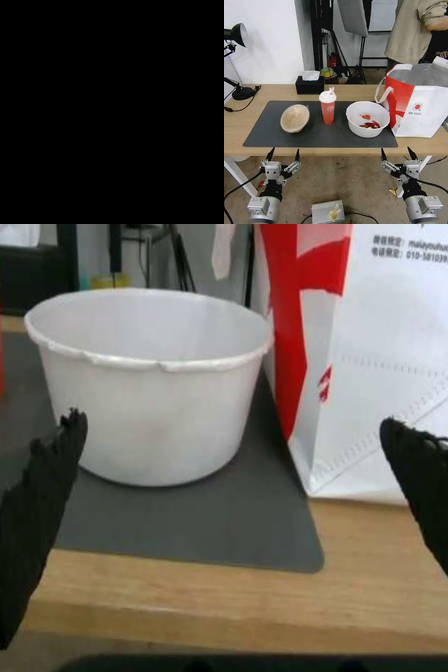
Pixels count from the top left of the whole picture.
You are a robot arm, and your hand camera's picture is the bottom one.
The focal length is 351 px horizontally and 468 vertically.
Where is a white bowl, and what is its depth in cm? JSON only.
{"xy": [150, 379], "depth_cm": 25.2}
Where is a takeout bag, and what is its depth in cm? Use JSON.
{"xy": [426, 324], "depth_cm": 25.1}
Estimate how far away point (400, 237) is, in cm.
23.4
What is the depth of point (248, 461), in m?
0.347
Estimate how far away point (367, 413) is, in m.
0.275
